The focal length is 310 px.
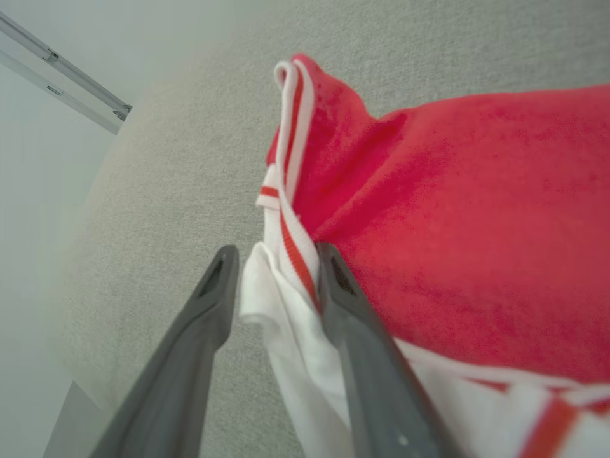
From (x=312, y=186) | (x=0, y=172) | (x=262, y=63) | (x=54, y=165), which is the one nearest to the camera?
(x=312, y=186)

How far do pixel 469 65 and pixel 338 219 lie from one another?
0.364 feet

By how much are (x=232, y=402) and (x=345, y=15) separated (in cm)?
29.0

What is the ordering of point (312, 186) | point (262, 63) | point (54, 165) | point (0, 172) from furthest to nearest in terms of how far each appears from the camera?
1. point (54, 165)
2. point (0, 172)
3. point (262, 63)
4. point (312, 186)

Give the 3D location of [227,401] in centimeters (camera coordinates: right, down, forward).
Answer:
(-4.3, 9.7, 17.0)

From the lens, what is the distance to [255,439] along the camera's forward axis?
15.6 cm

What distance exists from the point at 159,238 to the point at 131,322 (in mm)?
73

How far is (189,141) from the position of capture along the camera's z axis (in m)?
0.301

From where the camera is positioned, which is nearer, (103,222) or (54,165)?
(103,222)

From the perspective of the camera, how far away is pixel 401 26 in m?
0.212

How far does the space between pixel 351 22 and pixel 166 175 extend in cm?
21.0

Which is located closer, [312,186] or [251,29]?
[312,186]

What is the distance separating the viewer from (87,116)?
2.859 feet

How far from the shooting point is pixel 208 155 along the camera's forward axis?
0.880ft

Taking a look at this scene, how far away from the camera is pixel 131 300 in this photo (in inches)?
9.80

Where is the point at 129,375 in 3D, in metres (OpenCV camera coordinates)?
(-0.134, 0.113, 0.223)

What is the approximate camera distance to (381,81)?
0.198m

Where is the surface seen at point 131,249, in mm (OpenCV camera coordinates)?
(-164, 20, 278)

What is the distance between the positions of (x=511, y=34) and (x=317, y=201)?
13.3 cm

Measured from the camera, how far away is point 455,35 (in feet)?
0.608

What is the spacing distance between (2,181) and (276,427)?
0.958 metres

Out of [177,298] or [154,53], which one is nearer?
[177,298]

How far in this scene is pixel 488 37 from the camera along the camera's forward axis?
17.3 cm
